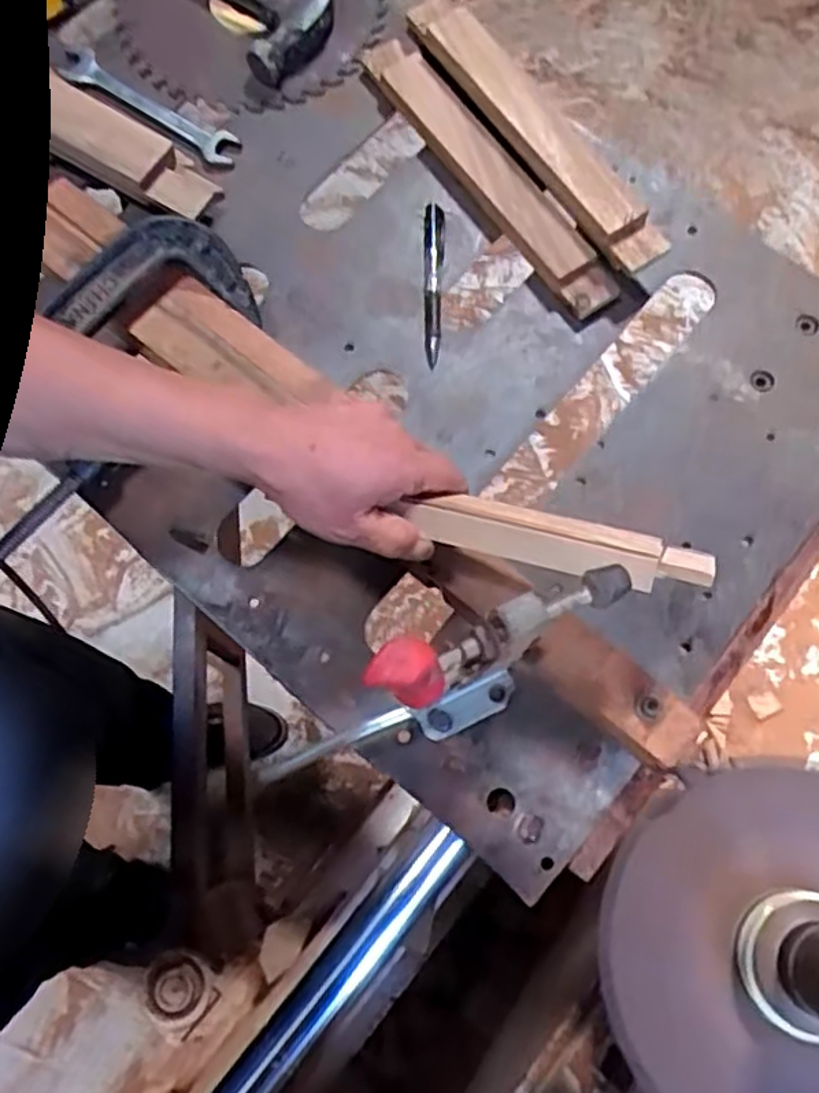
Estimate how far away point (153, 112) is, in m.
0.67
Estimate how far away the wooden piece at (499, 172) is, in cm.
65.4
